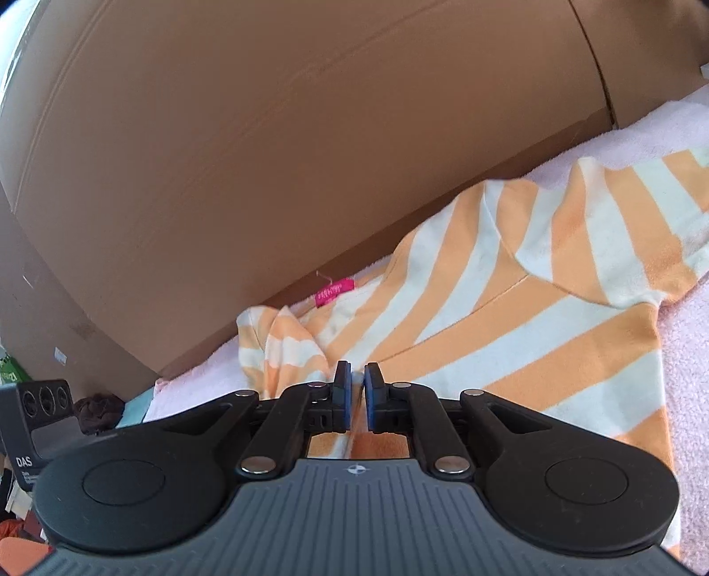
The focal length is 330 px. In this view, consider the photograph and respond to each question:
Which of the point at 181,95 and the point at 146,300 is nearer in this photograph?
the point at 181,95

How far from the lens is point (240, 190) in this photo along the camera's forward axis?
0.850ft

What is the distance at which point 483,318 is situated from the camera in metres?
0.134

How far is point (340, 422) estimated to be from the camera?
9.5 cm

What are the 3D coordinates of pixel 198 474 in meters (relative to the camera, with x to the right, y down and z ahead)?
(-0.030, 0.034, 0.051)

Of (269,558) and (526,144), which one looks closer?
(269,558)

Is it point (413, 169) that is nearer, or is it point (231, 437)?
point (231, 437)

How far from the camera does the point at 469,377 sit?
0.392ft

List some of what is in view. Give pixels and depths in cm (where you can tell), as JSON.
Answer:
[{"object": "orange-and-cream striped shirt", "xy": [509, 319], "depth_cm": 12.4}, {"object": "towel", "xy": [691, 354]}, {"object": "tall cardboard wall", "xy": [265, 132], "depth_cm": 22.8}]

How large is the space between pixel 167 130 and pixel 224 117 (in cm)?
5.7

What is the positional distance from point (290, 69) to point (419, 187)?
0.452 ft

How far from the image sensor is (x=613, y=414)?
0.071 m

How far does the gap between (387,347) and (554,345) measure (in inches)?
3.30

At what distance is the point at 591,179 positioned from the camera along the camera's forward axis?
129 mm

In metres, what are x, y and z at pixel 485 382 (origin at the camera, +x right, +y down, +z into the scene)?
(0.048, 0.032, 0.113)

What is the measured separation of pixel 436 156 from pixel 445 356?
0.560 ft

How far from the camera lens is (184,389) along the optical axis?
412 mm

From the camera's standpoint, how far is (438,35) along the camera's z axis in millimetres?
175
